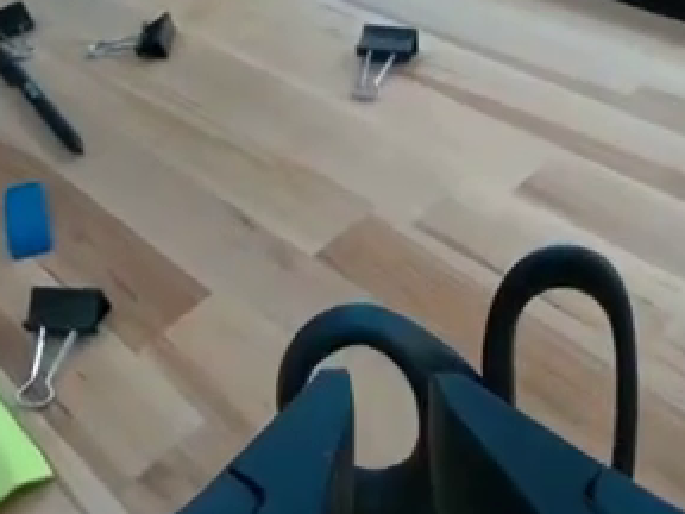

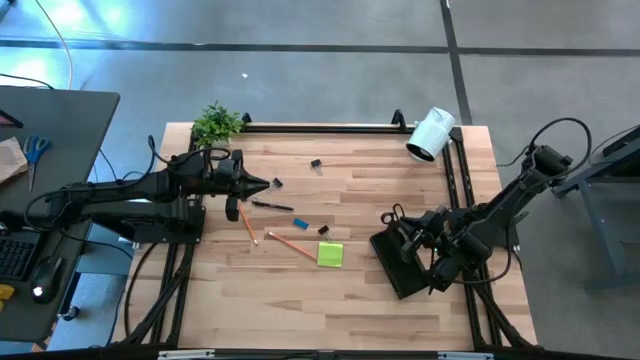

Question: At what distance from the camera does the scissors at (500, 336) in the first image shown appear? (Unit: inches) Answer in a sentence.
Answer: Its depth is about 5.7 in.

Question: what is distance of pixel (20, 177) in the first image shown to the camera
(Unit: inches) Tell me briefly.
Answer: Roughly 16.6 in.

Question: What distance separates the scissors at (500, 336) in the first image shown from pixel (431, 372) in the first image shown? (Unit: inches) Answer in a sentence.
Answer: I get 0.6 in.

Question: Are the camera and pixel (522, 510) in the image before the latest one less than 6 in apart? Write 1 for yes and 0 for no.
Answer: 1

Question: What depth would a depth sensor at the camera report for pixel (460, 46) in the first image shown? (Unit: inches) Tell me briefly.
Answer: Maybe 18.5 in.

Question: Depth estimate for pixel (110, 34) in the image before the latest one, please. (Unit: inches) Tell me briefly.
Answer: Somewhere near 20.6 in.

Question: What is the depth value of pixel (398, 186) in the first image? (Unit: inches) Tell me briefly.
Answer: Maybe 15.2 in.

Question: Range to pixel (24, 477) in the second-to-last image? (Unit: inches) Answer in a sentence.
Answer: Its depth is about 11.2 in.

